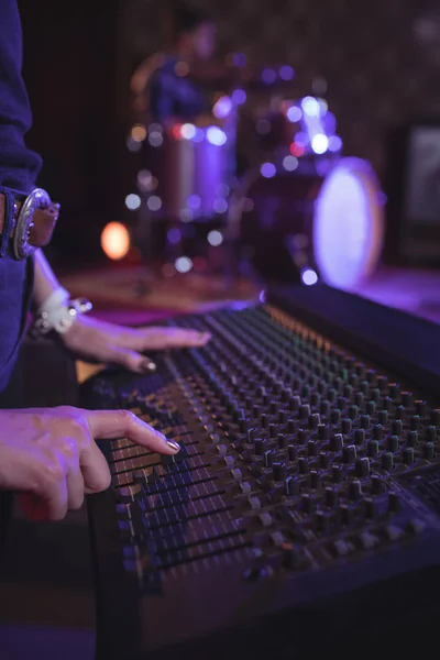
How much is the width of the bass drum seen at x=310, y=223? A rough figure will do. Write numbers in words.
two feet
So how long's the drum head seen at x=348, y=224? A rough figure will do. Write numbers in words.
two feet
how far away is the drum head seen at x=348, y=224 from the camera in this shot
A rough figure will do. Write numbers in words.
fourteen feet
